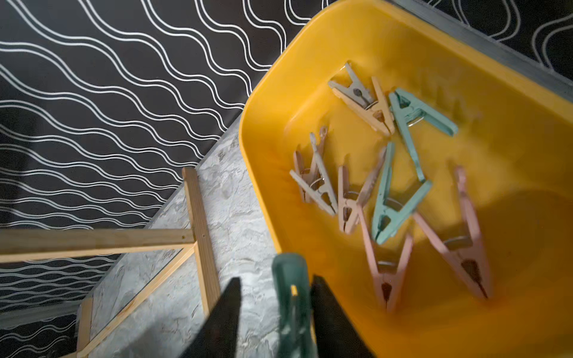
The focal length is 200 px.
For horizontal centring in the image, the yellow tub at <512, 146> has to move to the left.
Keeping the gripper fixed, to line up with it the pink clothespin at <466, 260> would have to be pushed in this view to the left.
The vertical direction in the picture that takes the yellow tub at <512, 146> to the pink clothespin at <466, 260> is down.
